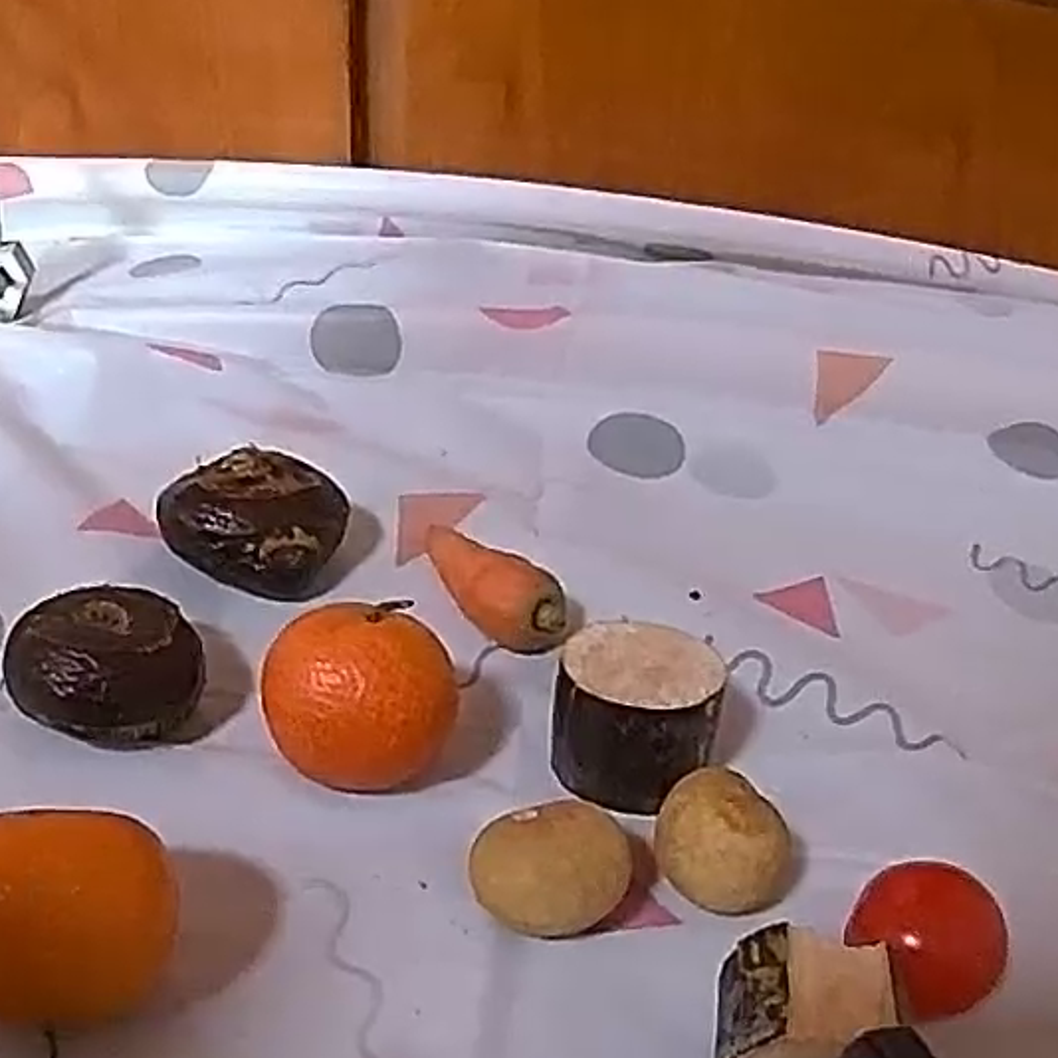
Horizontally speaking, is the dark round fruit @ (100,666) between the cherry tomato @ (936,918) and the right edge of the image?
no
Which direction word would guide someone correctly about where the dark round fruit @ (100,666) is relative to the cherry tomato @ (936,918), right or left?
left
